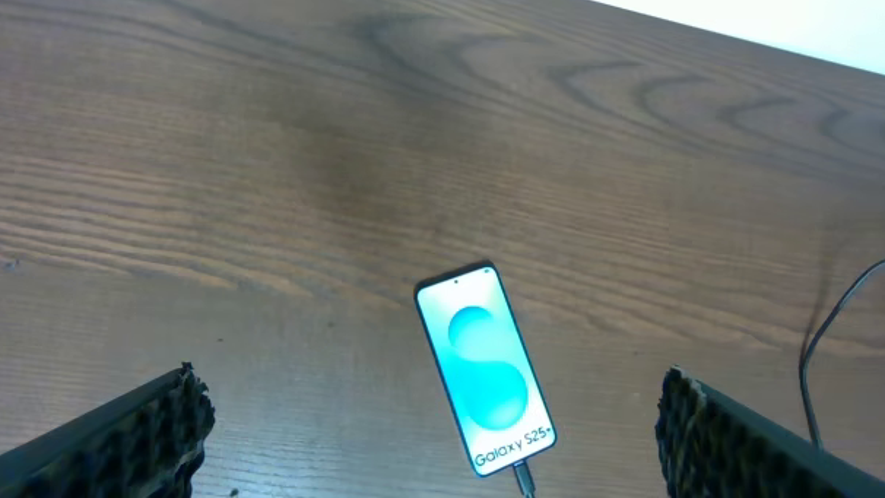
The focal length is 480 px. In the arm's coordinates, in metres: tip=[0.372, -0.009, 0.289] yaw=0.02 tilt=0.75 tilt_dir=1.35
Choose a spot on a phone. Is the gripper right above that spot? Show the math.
Phone: at (462, 303)
Going straight down, the gripper lands at: (355, 374)
Gap right in the image ≈ 0.085 m
Gap up in the image ≈ 0.059 m
Image right, in the arm's axes = (cos(yaw), sin(yaw)) = (cos(0.02), sin(0.02)) = (1.000, 0.020)
Image up, in the arm's axes = (-sin(yaw), cos(yaw)) = (-0.020, 1.000)
Move = gap right × image right + gap up × image up = 0.085 × (1.000, 0.020) + 0.059 × (-0.020, 1.000) = (0.084, 0.061) m
Goal = tip + move = (0.372, -0.009) + (0.084, 0.061) = (0.456, 0.052) m
Length of the move = √(0.084² + 0.061²) = 0.104 m
Lined up (within 0.02 m)? 0.104 ≥ 0.02, so no
